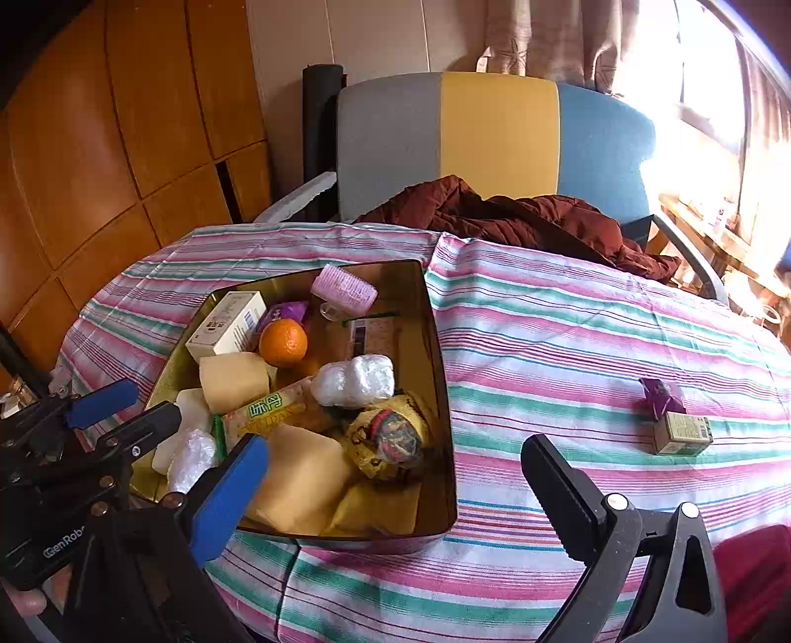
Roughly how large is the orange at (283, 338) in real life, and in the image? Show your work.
Actual size ≈ 4.8 cm
Edge pixels: (283, 318), (283, 367)
Apparent size = 367 − 318 = 49 px
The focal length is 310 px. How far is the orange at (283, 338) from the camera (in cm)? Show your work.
Distance from the camera = focal length × actual size ÷ apparent size = 310 × 4.8 ÷ 49 = 30.4 cm
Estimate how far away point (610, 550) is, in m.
0.044
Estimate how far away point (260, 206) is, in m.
1.230
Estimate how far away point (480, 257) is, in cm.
41.9
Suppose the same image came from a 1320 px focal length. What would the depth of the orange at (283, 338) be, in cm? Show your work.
Distance from the camera = focal length × actual size ÷ apparent size = 1320 × 4.8 ÷ 49 = 129.3 cm
